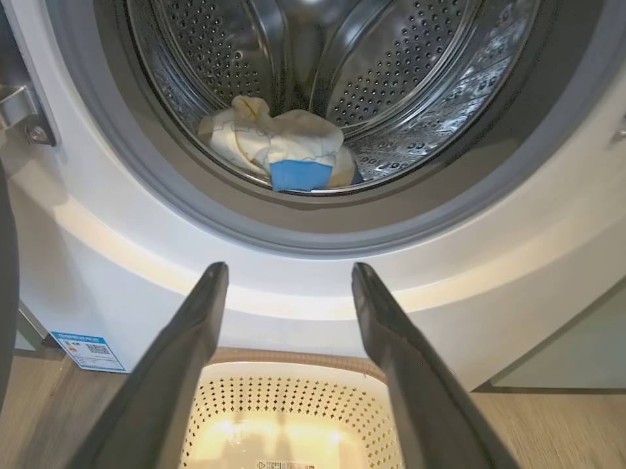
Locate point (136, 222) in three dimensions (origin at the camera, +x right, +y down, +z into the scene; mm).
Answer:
(-155, -10, 270)

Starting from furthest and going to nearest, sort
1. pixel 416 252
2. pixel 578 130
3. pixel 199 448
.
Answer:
pixel 199 448 → pixel 416 252 → pixel 578 130

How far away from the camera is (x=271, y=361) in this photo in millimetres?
395

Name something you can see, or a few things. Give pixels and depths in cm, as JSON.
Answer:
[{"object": "bright metal hinge", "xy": [0, 117], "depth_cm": 17.4}, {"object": "clothes", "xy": [283, 152], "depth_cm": 32.8}]

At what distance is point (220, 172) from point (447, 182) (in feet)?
0.686

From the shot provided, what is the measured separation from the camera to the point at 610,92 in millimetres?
199

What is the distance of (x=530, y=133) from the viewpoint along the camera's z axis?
0.222 m

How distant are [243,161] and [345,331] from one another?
217 millimetres

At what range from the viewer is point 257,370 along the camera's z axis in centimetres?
40.7

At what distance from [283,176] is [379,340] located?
0.916 ft

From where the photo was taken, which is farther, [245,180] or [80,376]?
[80,376]

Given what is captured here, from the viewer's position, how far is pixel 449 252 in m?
0.301

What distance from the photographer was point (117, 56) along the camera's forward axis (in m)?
0.196

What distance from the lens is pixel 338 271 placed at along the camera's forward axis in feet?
1.052

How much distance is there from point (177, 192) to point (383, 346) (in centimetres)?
22.3

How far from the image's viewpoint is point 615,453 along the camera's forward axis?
532mm

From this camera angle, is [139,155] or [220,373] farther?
[220,373]

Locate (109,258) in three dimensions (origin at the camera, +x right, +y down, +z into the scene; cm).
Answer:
(-18.3, 2.2, 27.5)
